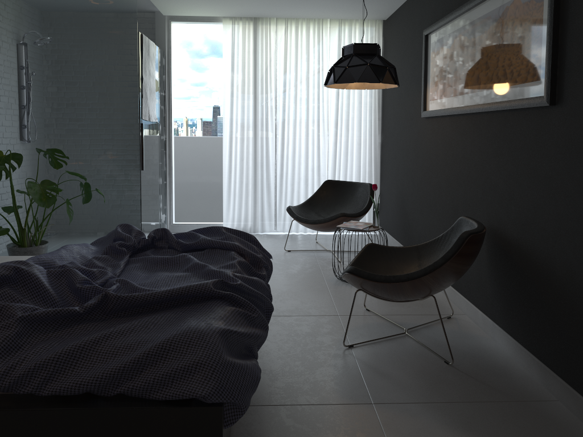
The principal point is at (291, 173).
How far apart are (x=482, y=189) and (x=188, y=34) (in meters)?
3.97

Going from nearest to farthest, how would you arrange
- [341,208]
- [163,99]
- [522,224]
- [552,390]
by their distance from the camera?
[552,390] → [522,224] → [341,208] → [163,99]

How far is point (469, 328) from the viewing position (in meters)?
3.11

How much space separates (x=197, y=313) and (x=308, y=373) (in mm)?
903

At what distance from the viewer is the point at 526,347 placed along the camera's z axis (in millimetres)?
2577

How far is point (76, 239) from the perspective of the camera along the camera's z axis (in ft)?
15.4

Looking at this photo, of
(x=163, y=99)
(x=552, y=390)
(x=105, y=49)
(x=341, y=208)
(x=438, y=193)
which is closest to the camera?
(x=552, y=390)

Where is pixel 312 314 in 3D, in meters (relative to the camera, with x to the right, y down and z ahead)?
(0.14, 0.93, 3.32)

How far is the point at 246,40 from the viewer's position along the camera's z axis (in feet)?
18.9

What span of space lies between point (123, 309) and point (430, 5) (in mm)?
3422

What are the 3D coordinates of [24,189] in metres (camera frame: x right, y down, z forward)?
(-2.47, 0.15, 4.64)

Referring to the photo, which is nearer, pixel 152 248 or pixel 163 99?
pixel 152 248

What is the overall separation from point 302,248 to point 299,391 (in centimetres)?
287

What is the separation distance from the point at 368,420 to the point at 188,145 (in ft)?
14.2

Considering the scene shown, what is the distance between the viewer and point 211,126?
592 centimetres

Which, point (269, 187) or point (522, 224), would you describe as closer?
point (522, 224)

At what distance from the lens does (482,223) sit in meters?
3.12

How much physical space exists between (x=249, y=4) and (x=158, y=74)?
1.25 meters

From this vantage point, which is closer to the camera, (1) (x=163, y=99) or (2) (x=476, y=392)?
(2) (x=476, y=392)

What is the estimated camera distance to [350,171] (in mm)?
5908

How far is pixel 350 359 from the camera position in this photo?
266 centimetres

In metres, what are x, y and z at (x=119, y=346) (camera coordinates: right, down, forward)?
(-0.58, 0.58, 1.69)

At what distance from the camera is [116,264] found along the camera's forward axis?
2.50 metres
